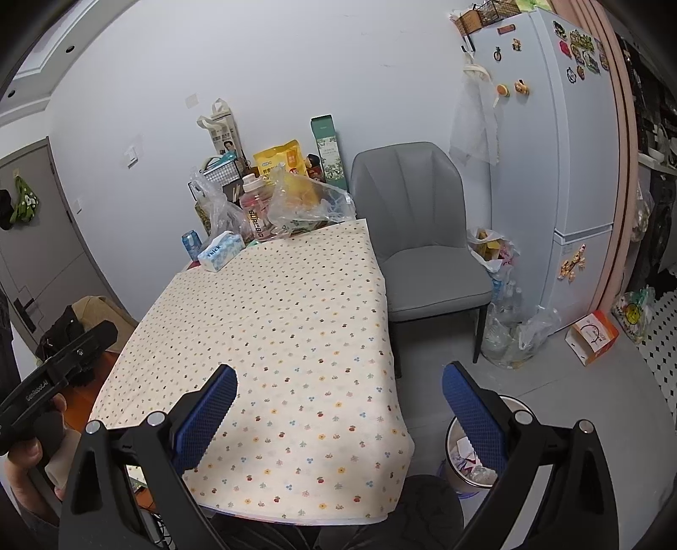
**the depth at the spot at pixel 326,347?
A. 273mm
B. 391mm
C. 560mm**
B

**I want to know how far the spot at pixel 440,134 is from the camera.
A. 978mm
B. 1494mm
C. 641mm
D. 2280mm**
A

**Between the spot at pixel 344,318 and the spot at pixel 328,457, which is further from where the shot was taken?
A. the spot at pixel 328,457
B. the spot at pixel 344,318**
B

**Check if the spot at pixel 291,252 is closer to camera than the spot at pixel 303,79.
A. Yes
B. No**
A

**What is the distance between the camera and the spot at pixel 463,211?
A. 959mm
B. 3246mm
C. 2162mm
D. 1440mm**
A

